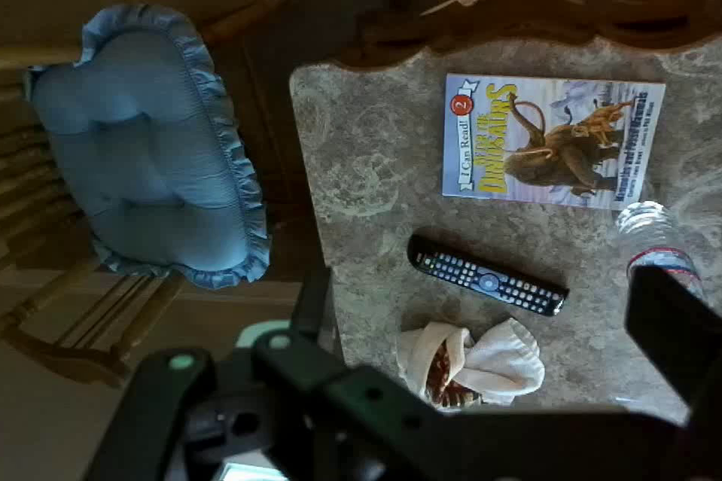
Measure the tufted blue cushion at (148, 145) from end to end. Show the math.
Actual size: about 49.2 cm
Edges: (95, 15), (207, 287)
Size in pixels = sqrt((207 - 95)^2 + (287 - 15)^2) = 294 px
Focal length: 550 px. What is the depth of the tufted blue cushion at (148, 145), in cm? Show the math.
Distance from the camera = focal length * actual size / size in pixels = 550 * 49.2 / 294 = 92.0 cm
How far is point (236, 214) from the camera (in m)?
0.93
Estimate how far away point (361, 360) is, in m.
0.90
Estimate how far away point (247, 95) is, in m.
1.16
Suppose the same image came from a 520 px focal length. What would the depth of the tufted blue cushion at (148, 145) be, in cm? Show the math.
Distance from the camera = focal length * actual size / size in pixels = 520 * 49.2 / 294 = 87.0 cm
